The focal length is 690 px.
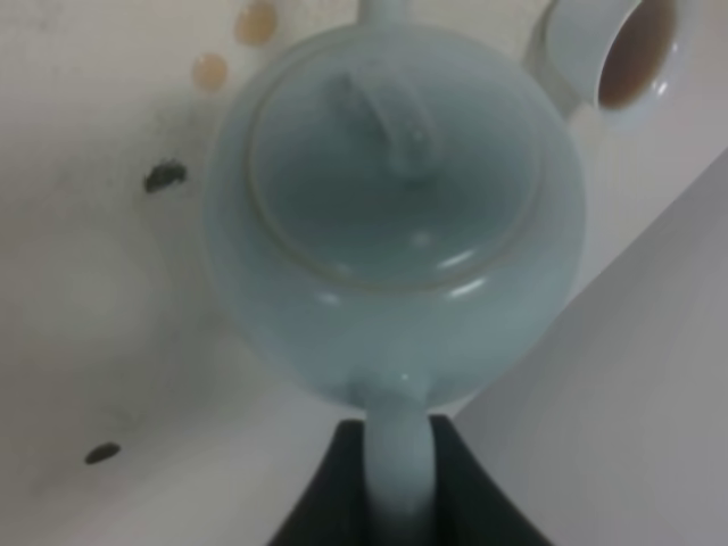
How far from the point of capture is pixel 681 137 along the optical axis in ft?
1.313

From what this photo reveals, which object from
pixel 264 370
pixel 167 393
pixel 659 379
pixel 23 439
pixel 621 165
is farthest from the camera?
pixel 659 379

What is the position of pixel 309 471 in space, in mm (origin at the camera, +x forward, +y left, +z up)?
(351, 29, -99)

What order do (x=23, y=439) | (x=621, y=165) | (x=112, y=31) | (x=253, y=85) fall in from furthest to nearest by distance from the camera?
(x=621, y=165)
(x=23, y=439)
(x=253, y=85)
(x=112, y=31)

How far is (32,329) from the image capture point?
208 millimetres

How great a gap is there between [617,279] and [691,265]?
0.047 metres

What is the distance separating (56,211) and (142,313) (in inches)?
1.95

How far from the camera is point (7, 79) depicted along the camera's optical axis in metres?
0.167

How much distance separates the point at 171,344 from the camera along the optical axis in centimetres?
24.6

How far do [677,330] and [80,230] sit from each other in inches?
14.95

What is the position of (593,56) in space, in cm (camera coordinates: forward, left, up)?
(24.1, -7.8, 7.5)

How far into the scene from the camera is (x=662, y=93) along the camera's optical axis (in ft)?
0.891

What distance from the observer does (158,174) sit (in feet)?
0.676

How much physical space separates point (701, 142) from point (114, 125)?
0.357 meters

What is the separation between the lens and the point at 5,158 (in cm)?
17.7

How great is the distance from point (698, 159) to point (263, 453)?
317 millimetres

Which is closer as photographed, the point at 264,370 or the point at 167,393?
the point at 167,393

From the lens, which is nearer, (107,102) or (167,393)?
(107,102)

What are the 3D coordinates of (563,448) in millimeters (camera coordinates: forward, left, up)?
(448, -126, -112)

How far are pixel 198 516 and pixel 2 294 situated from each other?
0.158 meters

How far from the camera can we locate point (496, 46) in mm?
264

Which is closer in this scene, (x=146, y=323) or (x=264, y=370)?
(x=146, y=323)

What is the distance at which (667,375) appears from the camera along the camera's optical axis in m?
0.443
